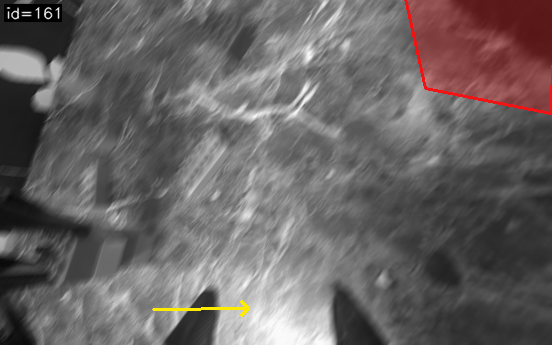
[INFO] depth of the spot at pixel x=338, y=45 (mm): 180
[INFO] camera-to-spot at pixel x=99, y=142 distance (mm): 326
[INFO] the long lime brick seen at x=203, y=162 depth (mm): 217
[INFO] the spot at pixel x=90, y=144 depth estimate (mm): 385
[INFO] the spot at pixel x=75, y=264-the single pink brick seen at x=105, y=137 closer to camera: spot at pixel x=75, y=264
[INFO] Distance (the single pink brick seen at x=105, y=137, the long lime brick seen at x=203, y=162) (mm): 209
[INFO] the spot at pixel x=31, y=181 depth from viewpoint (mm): 515
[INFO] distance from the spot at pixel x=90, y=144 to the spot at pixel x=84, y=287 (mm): 217
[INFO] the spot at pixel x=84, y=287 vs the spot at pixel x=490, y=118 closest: spot at pixel x=490, y=118
